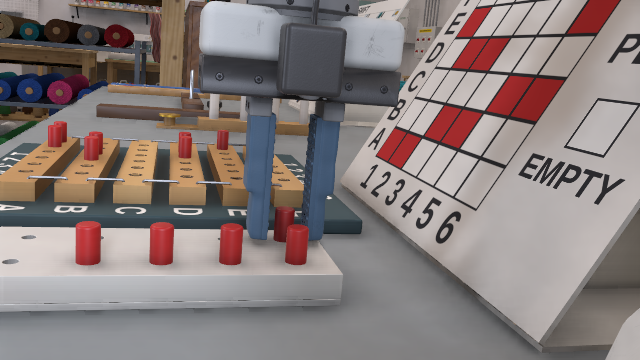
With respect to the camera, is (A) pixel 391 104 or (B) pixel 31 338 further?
(A) pixel 391 104

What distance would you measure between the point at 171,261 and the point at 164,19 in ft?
8.539

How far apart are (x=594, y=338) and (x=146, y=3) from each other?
176.70 inches

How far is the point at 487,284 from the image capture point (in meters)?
0.341

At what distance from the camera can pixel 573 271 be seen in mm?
293

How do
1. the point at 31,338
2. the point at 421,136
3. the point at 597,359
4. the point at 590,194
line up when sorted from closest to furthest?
the point at 31,338, the point at 597,359, the point at 590,194, the point at 421,136

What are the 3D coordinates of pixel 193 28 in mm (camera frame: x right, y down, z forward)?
(-665, -796, 3168)

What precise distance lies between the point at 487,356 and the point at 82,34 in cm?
363.6

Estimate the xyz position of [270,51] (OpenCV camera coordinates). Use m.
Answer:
(-0.026, -0.068, 0.321)

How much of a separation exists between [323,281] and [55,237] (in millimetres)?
154

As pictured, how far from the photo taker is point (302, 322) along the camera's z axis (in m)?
0.300

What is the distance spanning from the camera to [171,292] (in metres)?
0.300

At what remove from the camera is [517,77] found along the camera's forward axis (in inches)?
17.27

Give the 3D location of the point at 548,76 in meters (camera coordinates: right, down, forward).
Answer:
(0.154, -0.070, 0.405)

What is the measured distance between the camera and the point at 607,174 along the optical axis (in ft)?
1.015

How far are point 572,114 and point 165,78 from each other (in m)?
2.601

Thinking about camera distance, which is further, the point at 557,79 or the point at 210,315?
the point at 557,79

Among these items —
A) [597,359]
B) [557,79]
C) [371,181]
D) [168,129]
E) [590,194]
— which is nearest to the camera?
[597,359]

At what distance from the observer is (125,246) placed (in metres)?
0.334

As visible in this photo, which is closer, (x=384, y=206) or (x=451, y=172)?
(x=451, y=172)

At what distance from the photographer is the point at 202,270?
308 millimetres

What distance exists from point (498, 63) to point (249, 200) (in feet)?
0.786

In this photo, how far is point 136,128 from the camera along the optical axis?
3.045 feet
